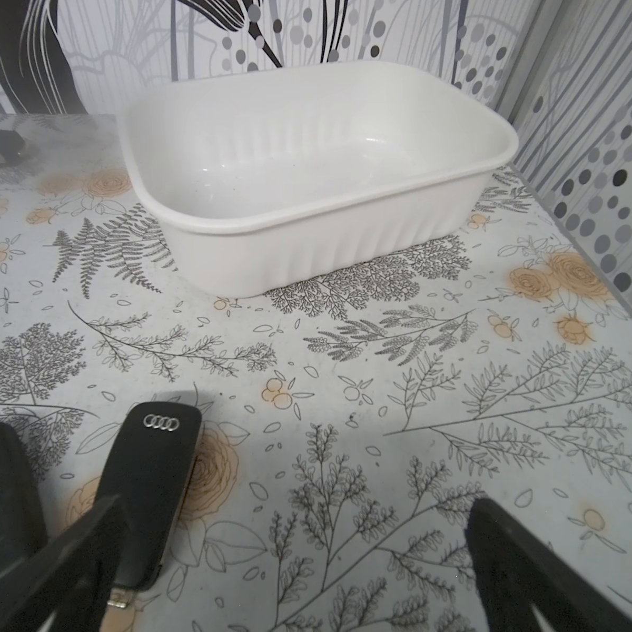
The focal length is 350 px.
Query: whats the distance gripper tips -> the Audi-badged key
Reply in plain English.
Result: Around 7.3 cm, I'd say.
